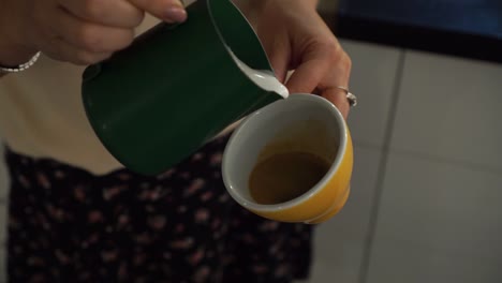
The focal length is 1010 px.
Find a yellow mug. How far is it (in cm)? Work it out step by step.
Position in the image: (288, 137)
Edges: (223, 157), (352, 155)
Apparent size = √((352 - 223)² + (157 - 155)²) = 129 px
Actual size ≈ 9.3 cm
Distance = focal length · actual size / apparent size = 1010 · 9.3 / 129 = 72.8 cm
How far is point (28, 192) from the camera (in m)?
0.958
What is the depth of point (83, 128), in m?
0.878
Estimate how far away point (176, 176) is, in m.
0.924
